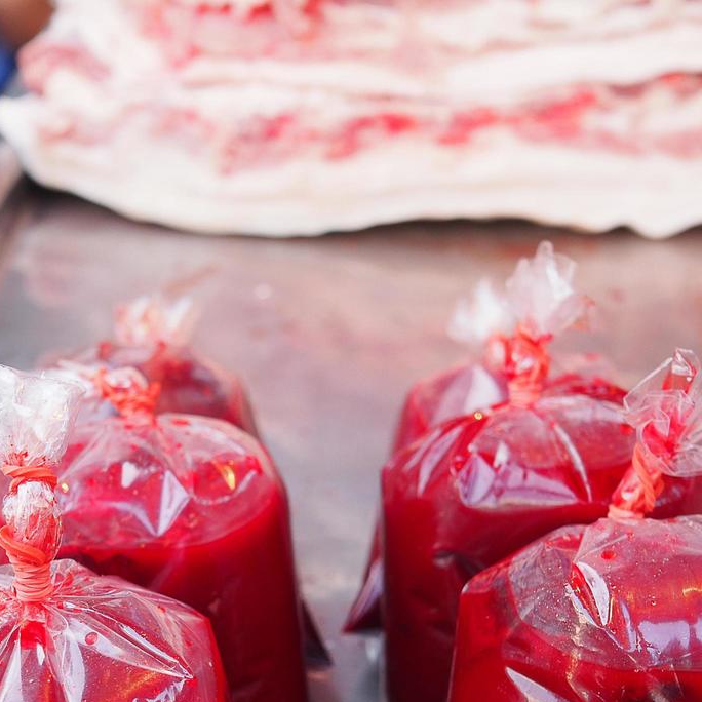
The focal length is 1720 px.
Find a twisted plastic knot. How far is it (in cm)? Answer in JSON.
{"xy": [24, 551], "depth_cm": 58.2}
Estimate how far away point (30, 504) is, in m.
0.57
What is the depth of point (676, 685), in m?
0.57
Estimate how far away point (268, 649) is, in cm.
69.9
